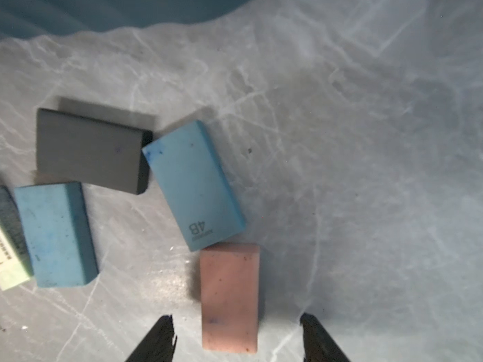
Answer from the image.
horizontal and vertical TCP correction for the pink eraser located at (x=229, y=299) (meters)	left 0.004 and up 0.008
forward fingertip travel left to the pink eraser located at (x=229, y=299) (meters)	0.007
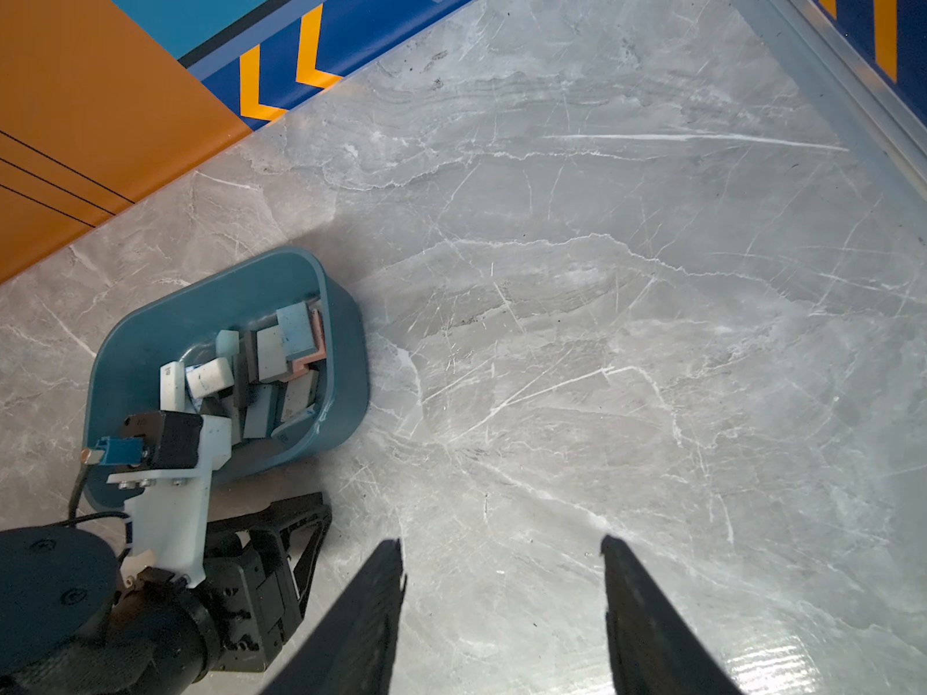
forward fingertip travel left to the blue connector located at (x=119, y=450) (meters)	0.108
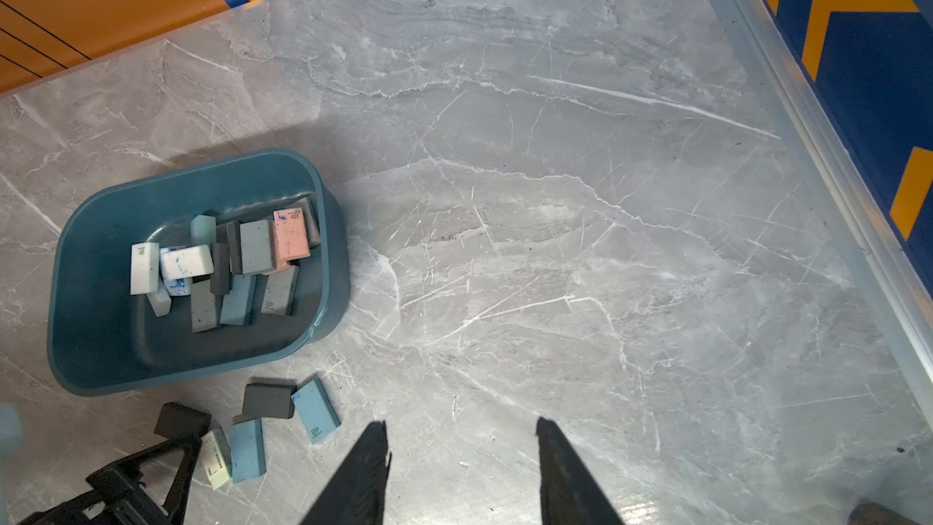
forward fingertip travel left to the storage box located at (x=83, y=239) (meters)	0.216
